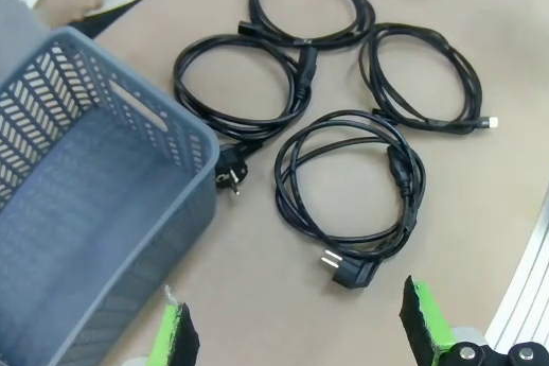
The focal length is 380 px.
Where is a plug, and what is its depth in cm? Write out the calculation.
Pixel: (354, 274)
Edge pixels: (345, 287), (351, 258)
Size in the image = √((351 − 345)² + (287 − 258)²) = 30 px
Physical size ≈ 2.8 cm
Depth = focal length × physical size / size in the image = 380 × 2.8 / 30 = 35.5 cm
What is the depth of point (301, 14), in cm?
47.4
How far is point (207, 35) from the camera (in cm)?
44.5
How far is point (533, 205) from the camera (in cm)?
43.3
